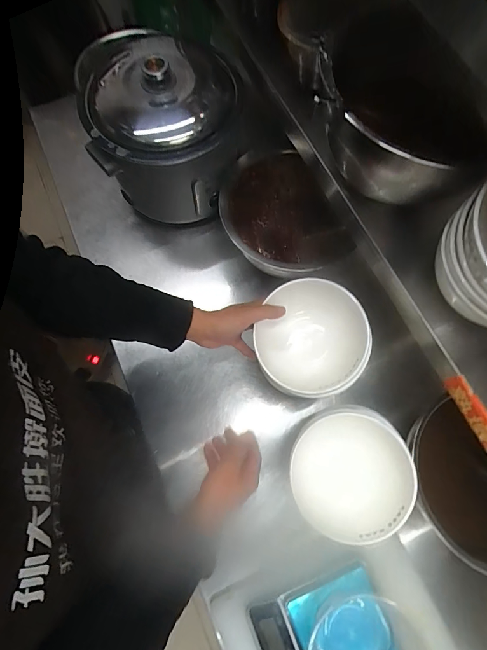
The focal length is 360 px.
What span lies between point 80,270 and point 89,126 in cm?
31.0

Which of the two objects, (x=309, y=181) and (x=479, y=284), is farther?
(x=309, y=181)

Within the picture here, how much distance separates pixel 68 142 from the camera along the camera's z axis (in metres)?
1.094

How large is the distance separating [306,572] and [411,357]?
1.499 feet

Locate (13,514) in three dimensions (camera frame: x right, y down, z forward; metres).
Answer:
(-0.162, 0.133, 0.250)

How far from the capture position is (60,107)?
1.052 meters

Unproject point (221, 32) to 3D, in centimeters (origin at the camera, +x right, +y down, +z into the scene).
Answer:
(-4.1, -54.8, 66.9)

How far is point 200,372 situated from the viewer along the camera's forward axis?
73.0 centimetres

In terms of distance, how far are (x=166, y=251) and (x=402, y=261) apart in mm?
503

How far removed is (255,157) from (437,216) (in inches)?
16.68

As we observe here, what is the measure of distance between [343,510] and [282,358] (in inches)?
9.35

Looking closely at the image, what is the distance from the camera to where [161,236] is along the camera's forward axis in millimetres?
826

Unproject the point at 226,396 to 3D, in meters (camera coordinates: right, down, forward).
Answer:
(-0.035, 0.144, 0.715)

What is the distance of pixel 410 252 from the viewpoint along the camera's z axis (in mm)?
554

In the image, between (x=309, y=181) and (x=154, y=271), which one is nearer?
(x=309, y=181)

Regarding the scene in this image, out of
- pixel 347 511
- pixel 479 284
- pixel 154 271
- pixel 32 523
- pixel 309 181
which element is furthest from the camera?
pixel 154 271

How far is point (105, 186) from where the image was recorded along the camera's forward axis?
0.858 meters

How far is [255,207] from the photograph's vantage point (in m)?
0.762

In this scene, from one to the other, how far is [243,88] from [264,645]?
976 millimetres

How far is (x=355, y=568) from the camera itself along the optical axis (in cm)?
57.4

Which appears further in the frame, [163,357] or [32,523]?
[163,357]

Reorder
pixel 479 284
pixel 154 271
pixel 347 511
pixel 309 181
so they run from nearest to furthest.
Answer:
pixel 479 284 → pixel 347 511 → pixel 309 181 → pixel 154 271

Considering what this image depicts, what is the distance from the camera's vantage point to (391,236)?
556 millimetres
